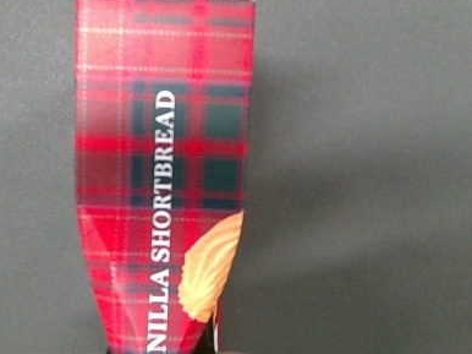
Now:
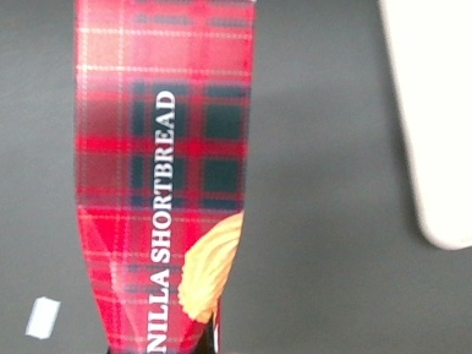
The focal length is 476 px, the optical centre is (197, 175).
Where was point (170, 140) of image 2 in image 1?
moved
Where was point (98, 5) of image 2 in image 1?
moved
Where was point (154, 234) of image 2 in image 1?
moved
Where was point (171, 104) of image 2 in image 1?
moved
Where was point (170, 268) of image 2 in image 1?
moved
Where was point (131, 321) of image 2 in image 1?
moved
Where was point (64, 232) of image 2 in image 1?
hidden
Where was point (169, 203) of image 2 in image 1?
moved
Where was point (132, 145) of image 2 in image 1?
moved
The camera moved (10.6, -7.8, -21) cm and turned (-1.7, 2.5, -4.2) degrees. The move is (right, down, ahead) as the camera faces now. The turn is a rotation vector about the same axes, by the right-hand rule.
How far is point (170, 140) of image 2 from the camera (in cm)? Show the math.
In image 1: it moved, so can't triangulate
Estimated depth ≈ 10.9 cm
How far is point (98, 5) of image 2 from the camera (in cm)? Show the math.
In image 1: it moved, so can't triangulate
Estimated depth ≈ 10.4 cm
